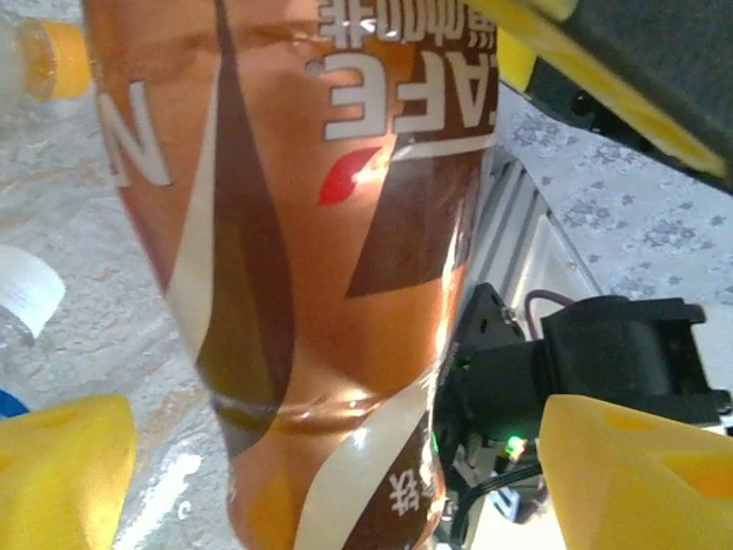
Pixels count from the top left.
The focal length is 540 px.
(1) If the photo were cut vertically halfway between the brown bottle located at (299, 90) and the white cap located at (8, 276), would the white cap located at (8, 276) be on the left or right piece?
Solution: Left
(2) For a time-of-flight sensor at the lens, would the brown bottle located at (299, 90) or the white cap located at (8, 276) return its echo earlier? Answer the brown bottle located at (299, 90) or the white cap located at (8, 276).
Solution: The brown bottle
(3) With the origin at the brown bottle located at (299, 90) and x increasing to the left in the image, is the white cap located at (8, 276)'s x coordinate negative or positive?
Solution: Positive
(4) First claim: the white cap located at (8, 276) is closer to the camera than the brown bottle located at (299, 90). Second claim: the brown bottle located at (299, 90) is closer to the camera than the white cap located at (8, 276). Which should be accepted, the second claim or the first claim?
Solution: The second claim
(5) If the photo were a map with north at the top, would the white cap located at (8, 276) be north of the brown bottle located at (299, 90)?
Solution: No
